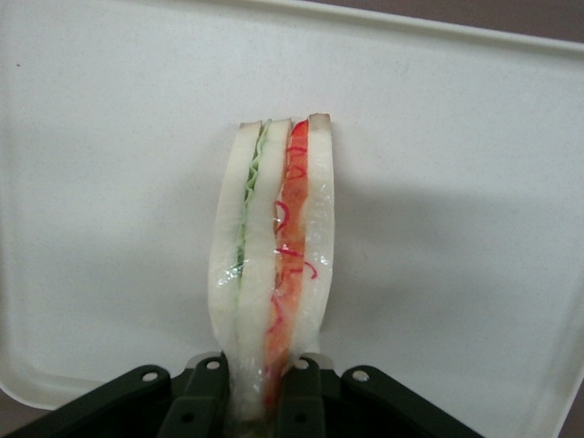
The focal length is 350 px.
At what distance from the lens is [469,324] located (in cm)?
22.2

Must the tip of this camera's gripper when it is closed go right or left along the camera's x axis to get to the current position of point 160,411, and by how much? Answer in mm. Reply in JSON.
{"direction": "left", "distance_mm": 28}

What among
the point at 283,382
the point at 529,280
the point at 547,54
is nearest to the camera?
the point at 283,382

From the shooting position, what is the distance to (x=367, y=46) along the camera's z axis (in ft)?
0.60

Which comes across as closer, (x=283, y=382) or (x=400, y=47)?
(x=283, y=382)

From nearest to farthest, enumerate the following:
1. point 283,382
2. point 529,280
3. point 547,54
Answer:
point 283,382 → point 547,54 → point 529,280

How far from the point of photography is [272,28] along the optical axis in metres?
0.18

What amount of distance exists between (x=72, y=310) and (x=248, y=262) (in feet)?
0.58

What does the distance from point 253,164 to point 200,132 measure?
0.218 ft

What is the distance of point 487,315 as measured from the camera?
0.720 feet

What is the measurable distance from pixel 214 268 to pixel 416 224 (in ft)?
0.42

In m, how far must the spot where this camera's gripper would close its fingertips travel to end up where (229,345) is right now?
0.05

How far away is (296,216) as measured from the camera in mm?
130

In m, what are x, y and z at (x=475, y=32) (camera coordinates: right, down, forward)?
(0.091, -0.096, 0.177)

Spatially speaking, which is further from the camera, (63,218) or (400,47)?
(63,218)

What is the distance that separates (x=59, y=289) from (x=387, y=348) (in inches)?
8.50

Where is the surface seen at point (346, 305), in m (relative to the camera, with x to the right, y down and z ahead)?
(0.032, 0.051, 0.222)

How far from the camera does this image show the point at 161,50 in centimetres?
18.8

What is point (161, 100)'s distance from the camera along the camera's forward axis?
195 mm

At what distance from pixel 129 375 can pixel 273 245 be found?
6.1cm

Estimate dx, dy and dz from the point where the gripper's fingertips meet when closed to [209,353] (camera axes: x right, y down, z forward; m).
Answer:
(-0.045, 0.034, 0.072)

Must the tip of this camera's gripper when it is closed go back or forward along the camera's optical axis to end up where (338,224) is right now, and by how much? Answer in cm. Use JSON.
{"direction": "forward", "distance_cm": 4.5}

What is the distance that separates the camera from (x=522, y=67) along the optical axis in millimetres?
182

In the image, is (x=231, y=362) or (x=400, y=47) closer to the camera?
(x=231, y=362)

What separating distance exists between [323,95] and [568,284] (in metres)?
0.18

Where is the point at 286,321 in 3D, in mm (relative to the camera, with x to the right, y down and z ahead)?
(-3, 33, 118)

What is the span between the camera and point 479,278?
0.21 meters
